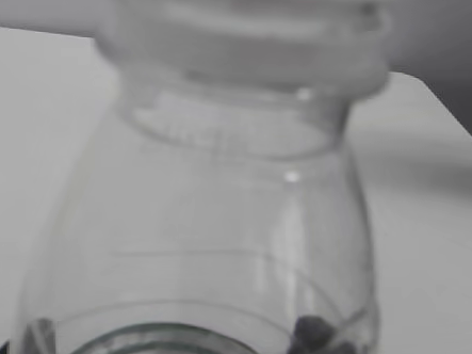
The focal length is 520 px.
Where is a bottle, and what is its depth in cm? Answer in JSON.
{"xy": [195, 272], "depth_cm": 26.6}
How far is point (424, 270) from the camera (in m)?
0.296
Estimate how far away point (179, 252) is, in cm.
27.8
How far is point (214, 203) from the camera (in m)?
0.326
